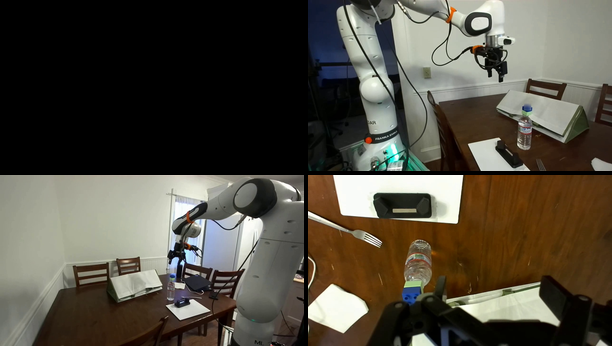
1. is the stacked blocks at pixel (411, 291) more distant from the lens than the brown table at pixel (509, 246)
No
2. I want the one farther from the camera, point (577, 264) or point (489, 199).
Point (577, 264)
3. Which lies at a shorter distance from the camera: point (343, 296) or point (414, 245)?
Point (414, 245)
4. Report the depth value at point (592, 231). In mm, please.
603 millimeters
